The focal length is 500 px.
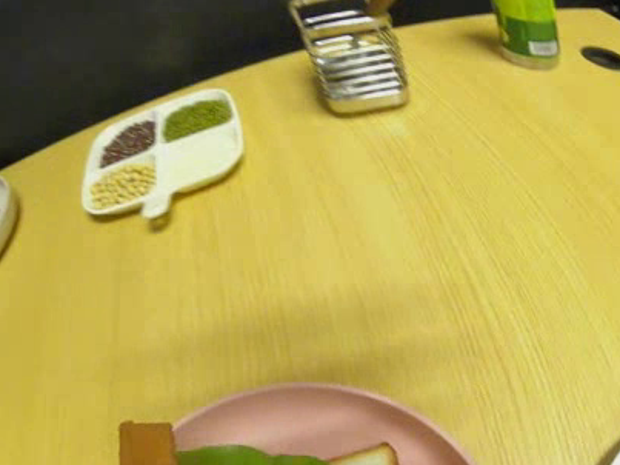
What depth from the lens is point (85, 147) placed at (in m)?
0.538

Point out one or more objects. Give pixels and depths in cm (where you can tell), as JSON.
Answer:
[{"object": "wire rack", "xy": [348, 53]}, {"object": "pale wood-grain table", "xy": [391, 228], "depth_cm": 33.0}]

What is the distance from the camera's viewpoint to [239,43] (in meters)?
0.560

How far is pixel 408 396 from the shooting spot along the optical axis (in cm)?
24.5

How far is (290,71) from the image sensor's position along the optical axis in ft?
1.689

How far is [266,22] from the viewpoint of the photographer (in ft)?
1.793

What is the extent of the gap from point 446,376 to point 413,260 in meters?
0.086

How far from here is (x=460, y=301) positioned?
0.920 ft

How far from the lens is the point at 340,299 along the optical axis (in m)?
0.300

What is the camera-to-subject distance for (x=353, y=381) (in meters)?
0.259

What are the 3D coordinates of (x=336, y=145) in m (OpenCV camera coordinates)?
(0.024, -0.081, 0.406)

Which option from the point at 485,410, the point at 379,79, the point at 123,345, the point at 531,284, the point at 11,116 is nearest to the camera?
the point at 485,410

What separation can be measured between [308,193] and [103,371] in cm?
20.6

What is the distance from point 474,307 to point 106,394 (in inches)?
9.22

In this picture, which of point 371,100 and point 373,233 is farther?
point 371,100

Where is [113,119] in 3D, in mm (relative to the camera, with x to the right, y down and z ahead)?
(-224, -166, 567)

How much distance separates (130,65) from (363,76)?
29.4cm

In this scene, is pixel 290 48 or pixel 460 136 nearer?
pixel 460 136
